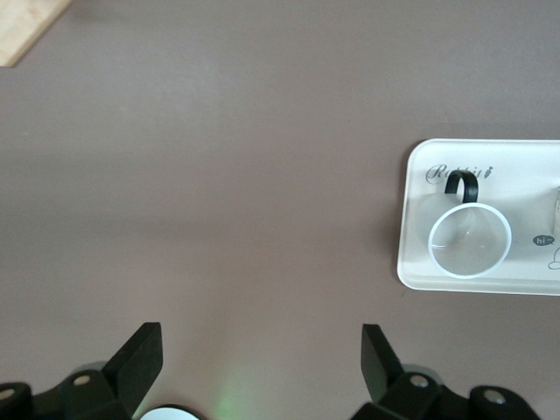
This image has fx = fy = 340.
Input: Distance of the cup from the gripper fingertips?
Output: 42.0 cm.
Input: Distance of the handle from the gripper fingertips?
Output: 34.3 cm.
